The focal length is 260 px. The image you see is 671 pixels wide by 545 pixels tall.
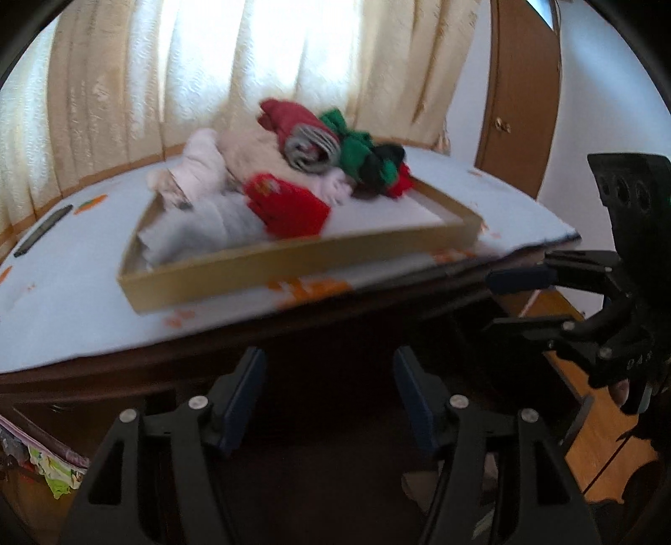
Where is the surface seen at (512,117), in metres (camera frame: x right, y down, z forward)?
(0.890, -0.815, 0.784)

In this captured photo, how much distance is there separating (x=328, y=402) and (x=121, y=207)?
0.384m

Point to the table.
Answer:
(76,289)

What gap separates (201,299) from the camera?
143 millimetres

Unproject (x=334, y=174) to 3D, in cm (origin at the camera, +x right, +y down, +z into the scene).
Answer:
(0.7, -11.6, 24.9)

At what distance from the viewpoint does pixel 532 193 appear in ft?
4.067

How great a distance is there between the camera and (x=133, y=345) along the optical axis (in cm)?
11.1

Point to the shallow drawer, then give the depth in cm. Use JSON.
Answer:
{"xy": [294, 262], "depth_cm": 15.7}

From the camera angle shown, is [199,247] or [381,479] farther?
[381,479]

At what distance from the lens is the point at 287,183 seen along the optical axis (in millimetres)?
170

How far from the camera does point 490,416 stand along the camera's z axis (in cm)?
6.5

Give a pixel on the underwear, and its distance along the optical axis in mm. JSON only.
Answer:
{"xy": [285, 208], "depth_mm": 170}

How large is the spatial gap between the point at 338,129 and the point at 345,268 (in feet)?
0.641

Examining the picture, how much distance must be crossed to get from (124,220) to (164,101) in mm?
388

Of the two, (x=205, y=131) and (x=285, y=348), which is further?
(x=205, y=131)

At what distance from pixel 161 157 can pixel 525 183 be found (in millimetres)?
1787

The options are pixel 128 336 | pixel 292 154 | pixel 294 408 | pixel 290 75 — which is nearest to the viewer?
pixel 128 336

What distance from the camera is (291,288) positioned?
156 mm

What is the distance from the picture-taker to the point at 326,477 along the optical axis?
0.190 metres

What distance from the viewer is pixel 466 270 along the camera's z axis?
0.200 m
